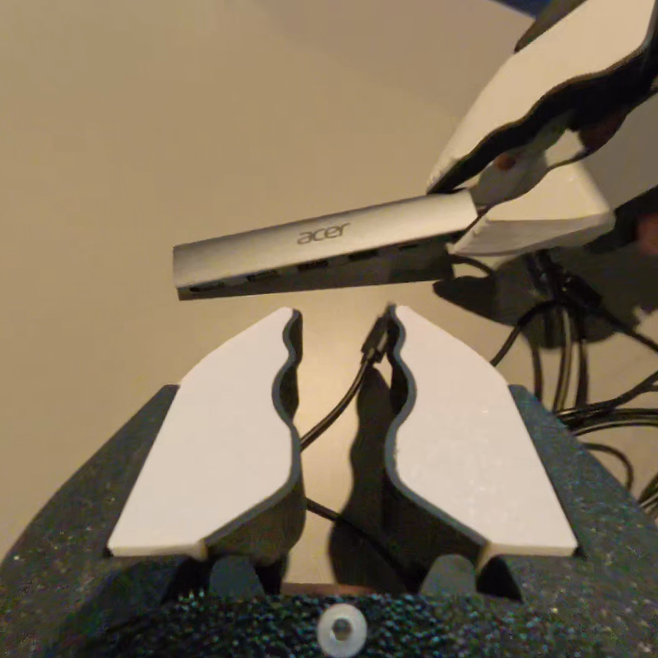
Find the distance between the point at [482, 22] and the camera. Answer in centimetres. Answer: I'd estimate 26.7 centimetres.
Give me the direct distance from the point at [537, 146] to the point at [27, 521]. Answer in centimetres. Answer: About 25.0 centimetres, straight-line.
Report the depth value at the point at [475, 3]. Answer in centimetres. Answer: The point at [475, 3] sits about 27.4 centimetres away.
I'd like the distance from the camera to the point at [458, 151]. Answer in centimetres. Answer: Roughly 16.1 centimetres from the viewpoint.
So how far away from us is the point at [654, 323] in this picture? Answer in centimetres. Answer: Depth: 19.4 centimetres.
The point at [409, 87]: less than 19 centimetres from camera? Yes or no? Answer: No.
